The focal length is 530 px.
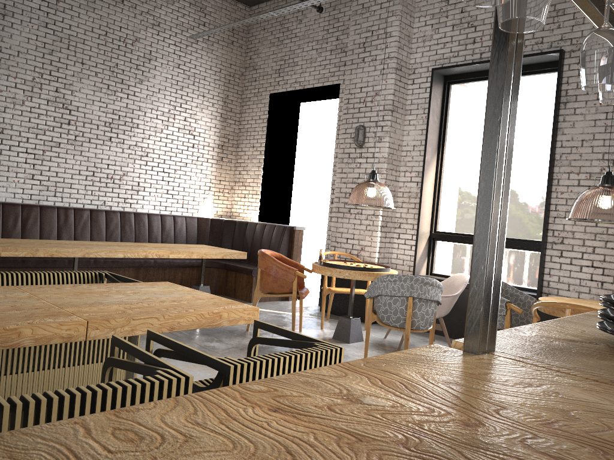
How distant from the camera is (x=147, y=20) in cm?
823

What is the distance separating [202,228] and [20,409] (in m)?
7.17

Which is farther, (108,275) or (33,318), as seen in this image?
(108,275)

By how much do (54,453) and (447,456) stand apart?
0.43 metres

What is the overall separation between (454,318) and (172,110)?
214 inches

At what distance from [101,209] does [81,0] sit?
9.70 ft

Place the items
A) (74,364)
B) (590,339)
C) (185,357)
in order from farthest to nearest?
1. (74,364)
2. (185,357)
3. (590,339)

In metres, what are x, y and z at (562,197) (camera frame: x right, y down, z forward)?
(2.72, -0.23, 5.67)

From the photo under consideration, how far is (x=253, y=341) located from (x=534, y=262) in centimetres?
440

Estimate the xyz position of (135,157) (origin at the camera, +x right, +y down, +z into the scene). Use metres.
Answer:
(-2.65, -0.96, 8.24)

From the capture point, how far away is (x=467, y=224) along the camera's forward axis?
22.1 ft

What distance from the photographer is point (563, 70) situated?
18.8 ft

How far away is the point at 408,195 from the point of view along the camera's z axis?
7.02m

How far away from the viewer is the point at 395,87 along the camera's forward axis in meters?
6.92

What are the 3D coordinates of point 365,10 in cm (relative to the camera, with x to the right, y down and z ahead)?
(80, -286, 727)

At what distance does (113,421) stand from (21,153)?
293 inches

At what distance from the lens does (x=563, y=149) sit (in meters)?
5.69

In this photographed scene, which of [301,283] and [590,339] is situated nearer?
[590,339]

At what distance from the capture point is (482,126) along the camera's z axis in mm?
6668

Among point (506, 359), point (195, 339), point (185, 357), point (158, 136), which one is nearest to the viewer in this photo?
point (506, 359)

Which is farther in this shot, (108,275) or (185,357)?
(108,275)

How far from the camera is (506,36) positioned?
1.15 m

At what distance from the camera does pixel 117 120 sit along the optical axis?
8.00m
